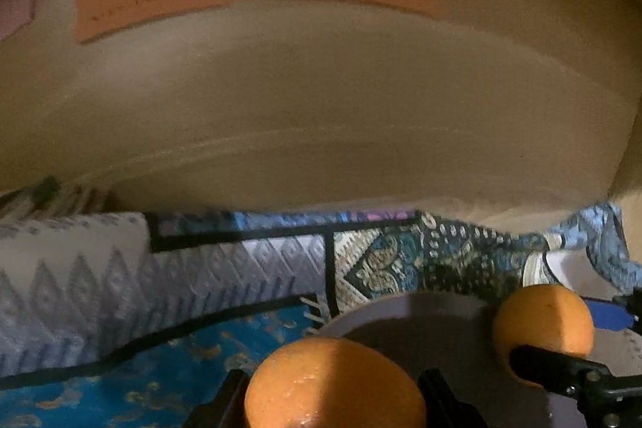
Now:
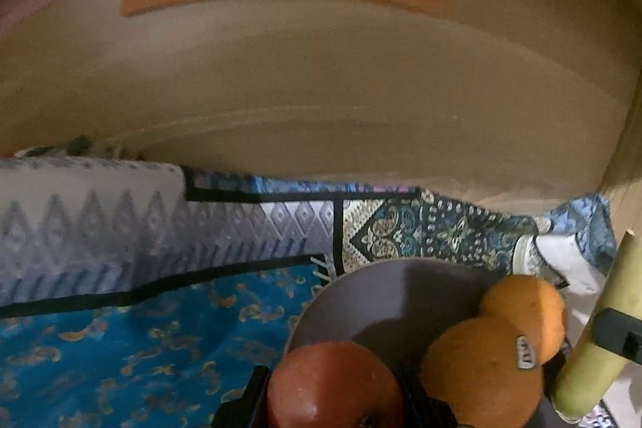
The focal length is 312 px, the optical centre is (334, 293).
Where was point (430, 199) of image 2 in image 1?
[431, 224]
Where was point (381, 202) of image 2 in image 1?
[377, 231]
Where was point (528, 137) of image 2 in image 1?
[536, 147]
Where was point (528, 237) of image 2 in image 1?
[538, 255]
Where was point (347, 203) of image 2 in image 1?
[338, 236]
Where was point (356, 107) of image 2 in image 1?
[343, 126]
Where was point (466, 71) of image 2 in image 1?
[466, 77]
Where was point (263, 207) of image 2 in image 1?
[245, 246]
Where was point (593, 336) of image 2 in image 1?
moved
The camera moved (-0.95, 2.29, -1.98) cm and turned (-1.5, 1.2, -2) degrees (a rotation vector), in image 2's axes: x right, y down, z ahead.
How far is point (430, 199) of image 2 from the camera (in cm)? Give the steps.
Match in image 1: (431, 224)
Lens distortion: too large to triangulate
Depth ≈ 25.0 cm
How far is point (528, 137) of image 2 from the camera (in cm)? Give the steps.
Match in image 1: (536, 147)
Lens distortion: too large to triangulate
Depth ≈ 23.3 cm
